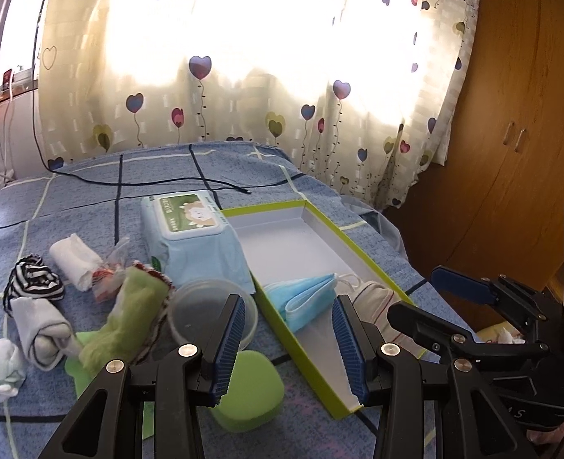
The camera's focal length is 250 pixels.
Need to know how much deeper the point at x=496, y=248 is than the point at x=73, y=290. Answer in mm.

480

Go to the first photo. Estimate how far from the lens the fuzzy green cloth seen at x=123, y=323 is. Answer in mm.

151

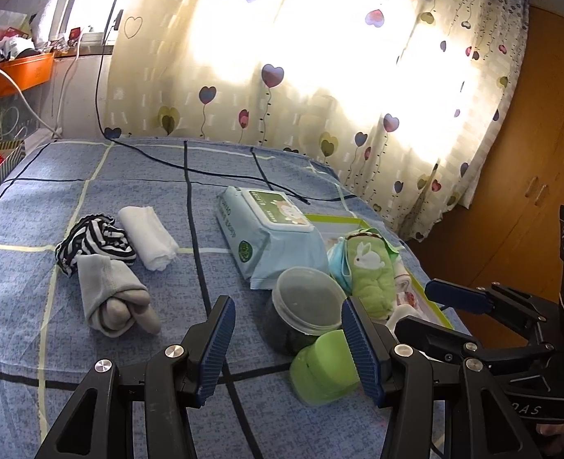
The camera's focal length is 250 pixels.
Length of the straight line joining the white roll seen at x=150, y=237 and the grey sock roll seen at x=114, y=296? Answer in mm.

97

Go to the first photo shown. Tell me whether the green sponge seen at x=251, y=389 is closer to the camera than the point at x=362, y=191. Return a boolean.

True

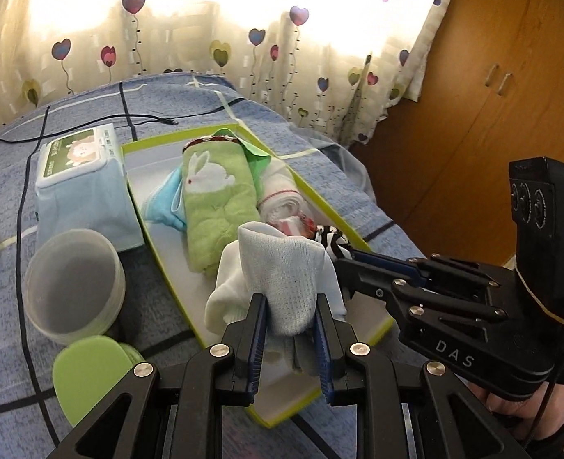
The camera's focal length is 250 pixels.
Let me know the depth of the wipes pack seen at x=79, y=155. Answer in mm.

146

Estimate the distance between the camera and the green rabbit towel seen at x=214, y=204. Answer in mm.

185

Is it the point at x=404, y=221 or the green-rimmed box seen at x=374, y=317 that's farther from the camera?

point at x=404, y=221

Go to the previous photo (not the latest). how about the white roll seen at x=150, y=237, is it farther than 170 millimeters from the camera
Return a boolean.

True

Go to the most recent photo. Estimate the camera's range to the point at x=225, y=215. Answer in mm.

183

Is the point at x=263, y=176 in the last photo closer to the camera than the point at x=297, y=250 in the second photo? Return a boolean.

True

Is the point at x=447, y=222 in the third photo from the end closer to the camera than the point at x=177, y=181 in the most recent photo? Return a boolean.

False

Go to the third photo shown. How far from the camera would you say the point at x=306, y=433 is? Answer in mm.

126

